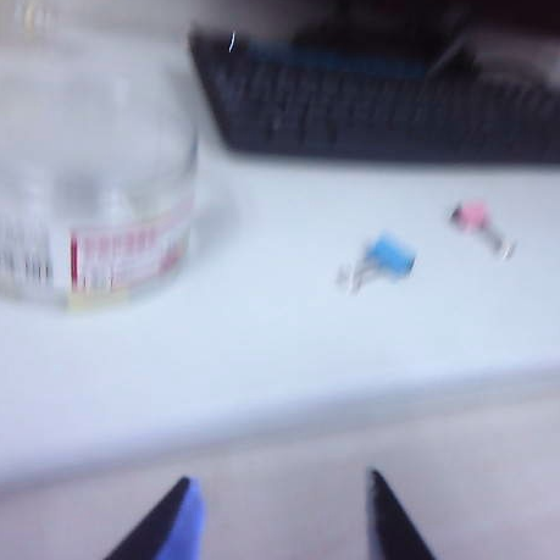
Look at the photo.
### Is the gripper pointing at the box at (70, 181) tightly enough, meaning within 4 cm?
no

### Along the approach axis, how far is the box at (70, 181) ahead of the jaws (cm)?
about 12.6 cm

